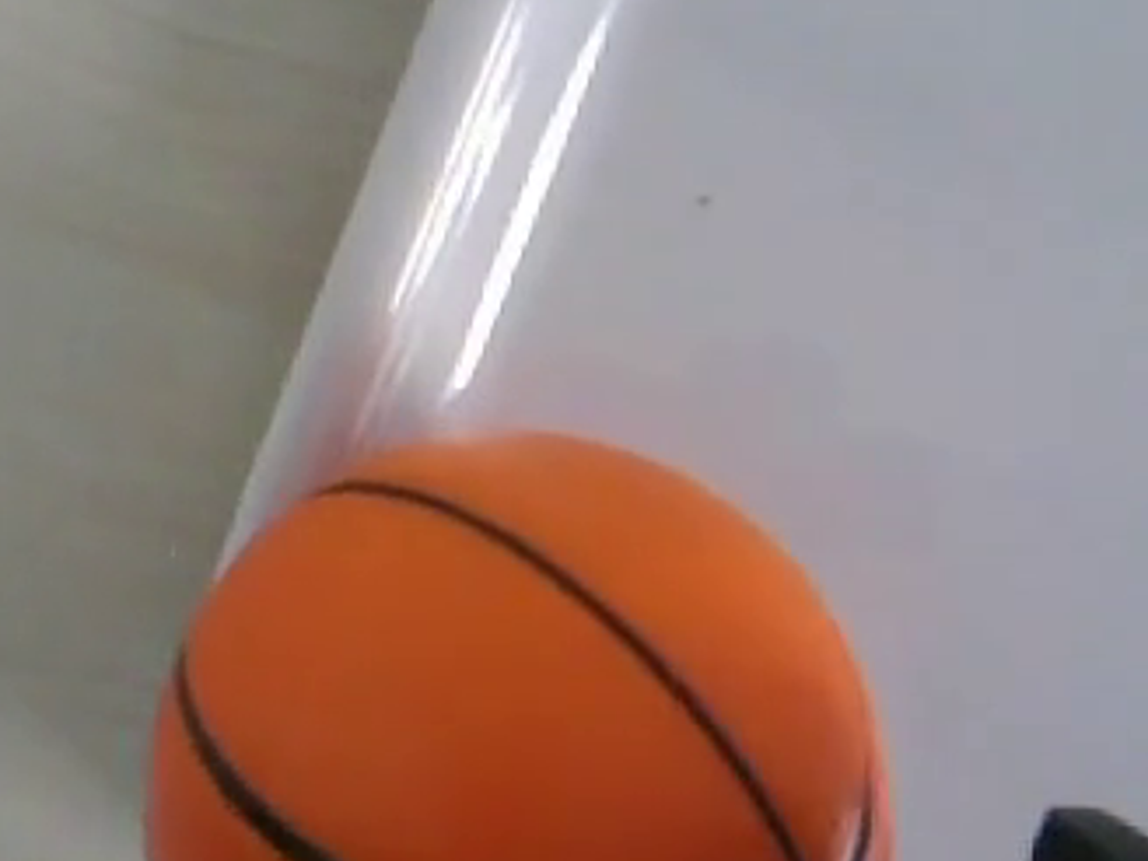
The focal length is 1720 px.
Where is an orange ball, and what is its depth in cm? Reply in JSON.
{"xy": [519, 834], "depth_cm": 11.5}
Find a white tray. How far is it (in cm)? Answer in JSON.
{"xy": [1009, 145], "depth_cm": 16.0}
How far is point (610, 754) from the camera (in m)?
0.12
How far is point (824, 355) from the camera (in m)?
0.16
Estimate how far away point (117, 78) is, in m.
0.16
